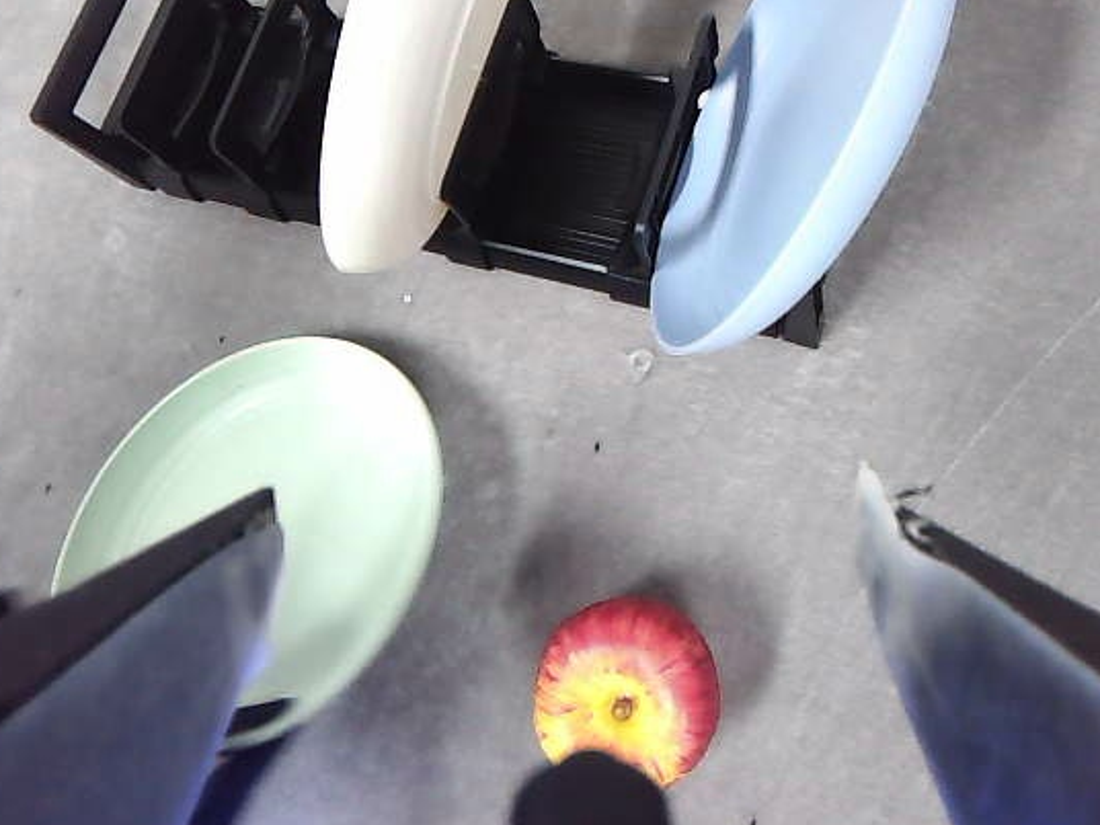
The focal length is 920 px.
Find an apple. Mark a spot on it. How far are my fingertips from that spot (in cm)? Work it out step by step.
Where the fingertips would meet: at (575, 514), depth ≈ 13.4 cm
Apple: at (626, 672), depth ≈ 33.4 cm
Ahead = object depth - fingertip depth = 33.4 - 13.4 = 20.0 cm
Right of the fingertips ≈ 1.8 cm
Down from the fingertips ≈ 9.6 cm
Distance = √(ahead² + right² + down²) = √(20.0² + 1.8² + 9.6²) = 22.3 cm
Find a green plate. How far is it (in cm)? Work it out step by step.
Location: (310, 419)
Edge pixels: (150, 412), (393, 630)
Apparent size = √((393 - 150)² + (630 - 412)²) = 326 px
Real size ≈ 16.6 cm
Depth = focal length × real size / apparent size = 920 × 16.6 / 326 = 46.8 cm
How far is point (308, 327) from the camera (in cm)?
48.3
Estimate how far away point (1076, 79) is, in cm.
41.7
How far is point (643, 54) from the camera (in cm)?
48.2
